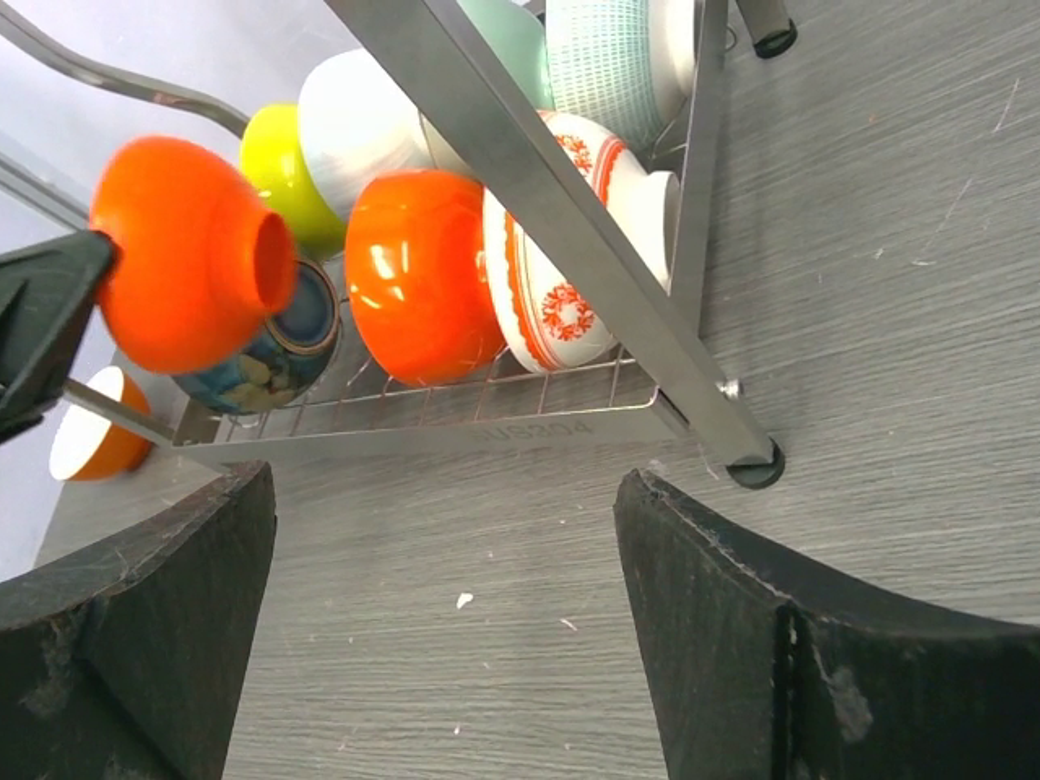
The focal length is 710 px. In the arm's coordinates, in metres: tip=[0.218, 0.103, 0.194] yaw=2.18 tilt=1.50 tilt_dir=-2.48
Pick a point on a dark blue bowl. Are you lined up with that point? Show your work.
Dark blue bowl: at (267, 374)
Spot straight below the gripper: (750, 660)
Offset right in the image ≈ -0.207 m
Offset up in the image ≈ 0.176 m
Image right, in the arm's axes = (cos(yaw), sin(yaw)) = (cos(2.18), sin(2.18)) = (-0.572, 0.820)
Image up, in the arm's axes = (-sin(yaw), cos(yaw)) = (-0.820, -0.572)
Move = offset right · image right + offset up · image up = -0.207 · (-0.572, 0.820) + 0.176 · (-0.820, -0.572) = (-0.026, -0.270) m
New position = tip + move = (0.218, 0.103) + (-0.026, -0.270) = (0.192, -0.167) m
Length of the move = √((-0.026)² + (-0.270)²) = 0.271 m
Lined up (within 0.02 m)? 0.271 ≥ 0.02, so no
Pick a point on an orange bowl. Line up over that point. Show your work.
Orange bowl: at (416, 259)
Spot straight below the gripper: (750, 660)
Offset right in the image ≈ -0.064 m
Offset up in the image ≈ 0.156 m
Image right, in the arm's axes = (cos(yaw), sin(yaw)) = (cos(2.18), sin(2.18)) = (-0.572, 0.820)
Image up, in the arm's axes = (-sin(yaw), cos(yaw)) = (-0.820, -0.572)
Move = offset right · image right + offset up · image up = -0.064 · (-0.572, 0.820) + 0.156 · (-0.820, -0.572) = (-0.091, -0.142) m
New position = tip + move = (0.218, 0.103) + (-0.091, -0.142) = (0.127, -0.039) m
Length of the move = √((-0.091)² + (-0.142)²) = 0.169 m
Lined up to begin with (within 0.02 m)? 0.169 ≥ 0.02, so no
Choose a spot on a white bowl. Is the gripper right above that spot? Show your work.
White bowl: at (363, 142)
Spot straight below the gripper: (750, 660)
Offset right in the image ≈ -0.109 m
Offset up in the image ≈ 0.279 m
Image right, in the arm's axes = (cos(yaw), sin(yaw)) = (cos(2.18), sin(2.18)) = (-0.572, 0.820)
Image up, in the arm's axes = (-sin(yaw), cos(yaw)) = (-0.820, -0.572)
Move = offset right · image right + offset up · image up = -0.109 · (-0.572, 0.820) + 0.279 · (-0.820, -0.572) = (-0.166, -0.249) m
New position = tip + move = (0.218, 0.103) + (-0.166, -0.249) = (0.052, -0.146) m
Length of the move = √((-0.166)² + (-0.249)²) = 0.299 m
Lined up (within 0.02 m)? 0.299 ≥ 0.02, so no
